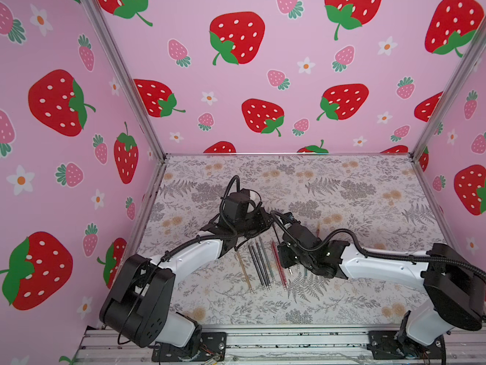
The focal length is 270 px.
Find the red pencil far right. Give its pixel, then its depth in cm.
(276, 255), 92.9 cm
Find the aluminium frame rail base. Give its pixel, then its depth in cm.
(467, 357), 73.9 cm
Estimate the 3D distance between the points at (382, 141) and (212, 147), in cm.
78.7
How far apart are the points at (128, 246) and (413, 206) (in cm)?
111.0
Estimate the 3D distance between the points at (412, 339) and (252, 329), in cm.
42.6
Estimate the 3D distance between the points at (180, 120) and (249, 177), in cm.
37.4
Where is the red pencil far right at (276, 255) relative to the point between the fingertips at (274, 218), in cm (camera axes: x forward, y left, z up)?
4.7, -0.6, -13.3
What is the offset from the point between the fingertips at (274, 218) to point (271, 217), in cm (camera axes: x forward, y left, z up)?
-0.5, 1.2, 0.3
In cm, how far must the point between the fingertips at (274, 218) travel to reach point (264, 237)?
13.3
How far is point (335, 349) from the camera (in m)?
0.764
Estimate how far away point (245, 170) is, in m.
1.184
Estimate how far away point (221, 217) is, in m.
0.705
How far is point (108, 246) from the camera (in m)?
0.900
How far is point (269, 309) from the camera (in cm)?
82.2
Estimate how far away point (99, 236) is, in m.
0.837
